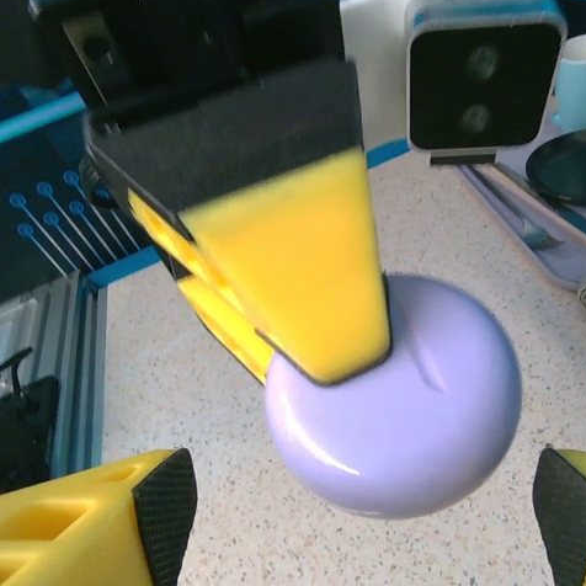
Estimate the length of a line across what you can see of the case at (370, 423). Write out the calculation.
True size ≈ 4.6 cm
Edges: (298, 475), (502, 331)
Size in pixels = √((502 - 298)² + (475 - 331)²) = 250 px
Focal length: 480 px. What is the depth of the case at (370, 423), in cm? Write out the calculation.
Distance = focal length · true size / size in pixels = 480 · 4.6 / 250 = 8.8 cm
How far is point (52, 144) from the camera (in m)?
0.603
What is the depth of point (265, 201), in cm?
8.2
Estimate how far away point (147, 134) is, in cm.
9.7
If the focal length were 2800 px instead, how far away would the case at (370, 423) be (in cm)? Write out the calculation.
Distance = focal length · true size / size in pixels = 2800 · 4.6 / 250 = 51.5 cm
